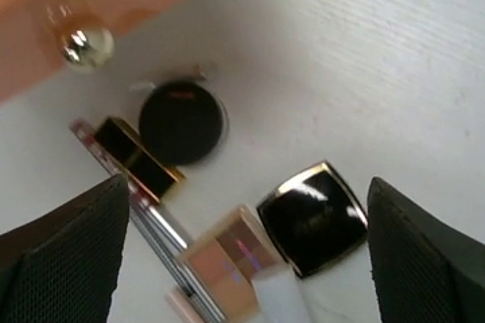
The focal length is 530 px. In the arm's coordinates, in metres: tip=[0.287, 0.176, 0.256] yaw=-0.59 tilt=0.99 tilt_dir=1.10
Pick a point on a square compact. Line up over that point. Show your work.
Square compact: pixel (314, 220)
Going straight down, the gripper lands at: (314, 181)
Error right in the image ~ 0.000 m
Error up in the image ~ -0.027 m
Image right, in the arm's axes = (cos(yaw), sin(yaw)) = (cos(-0.59), sin(-0.59)) = (0.831, -0.556)
Image up, in the arm's axes = (-sin(yaw), cos(yaw)) = (0.556, 0.831)
Move = error right * image right + error up * image up = 0.000 * (0.831, -0.556) + (-0.027) * (0.556, 0.831) = (-0.015, -0.022) m
Goal = tip + move = (0.287, 0.176) + (-0.015, -0.022) = (0.272, 0.154) m
Length of the move = sqrt((-0.015)**2 + (-0.022)**2) = 0.027 m
Already lined up (within 0.02 m)? 0.027 >= 0.02, so no
